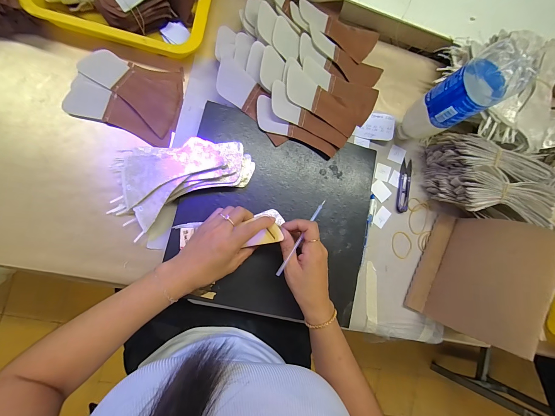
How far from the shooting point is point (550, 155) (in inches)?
20.93

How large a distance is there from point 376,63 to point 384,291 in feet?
1.385

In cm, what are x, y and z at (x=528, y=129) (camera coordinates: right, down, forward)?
(39.4, -12.2, 41.9)

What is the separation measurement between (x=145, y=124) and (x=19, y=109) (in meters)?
0.179

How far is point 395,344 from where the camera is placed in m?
1.240

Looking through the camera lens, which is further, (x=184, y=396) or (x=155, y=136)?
(x=155, y=136)

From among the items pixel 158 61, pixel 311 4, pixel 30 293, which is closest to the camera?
pixel 158 61

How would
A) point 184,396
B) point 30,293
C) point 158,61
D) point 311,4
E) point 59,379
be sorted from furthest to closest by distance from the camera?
point 30,293 → point 311,4 → point 158,61 → point 59,379 → point 184,396

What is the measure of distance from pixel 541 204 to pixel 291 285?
44.9cm

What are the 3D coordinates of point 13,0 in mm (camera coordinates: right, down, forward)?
(-361, -283, 351)

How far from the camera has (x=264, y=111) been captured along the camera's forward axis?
0.416 metres

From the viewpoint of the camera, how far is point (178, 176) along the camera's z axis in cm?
36.4

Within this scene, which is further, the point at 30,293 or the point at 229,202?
the point at 30,293

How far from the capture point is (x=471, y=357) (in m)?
1.201

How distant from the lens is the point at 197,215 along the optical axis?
395 mm

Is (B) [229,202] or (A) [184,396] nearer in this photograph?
(A) [184,396]

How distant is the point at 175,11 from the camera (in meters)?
0.415

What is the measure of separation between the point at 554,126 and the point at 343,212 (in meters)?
0.459

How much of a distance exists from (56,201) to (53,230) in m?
0.045

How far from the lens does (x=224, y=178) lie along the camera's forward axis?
38.0 cm

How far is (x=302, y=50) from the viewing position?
42.8 centimetres

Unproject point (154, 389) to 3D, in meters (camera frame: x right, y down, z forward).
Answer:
(-0.103, 0.153, 0.210)

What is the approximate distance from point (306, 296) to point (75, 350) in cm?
27.4
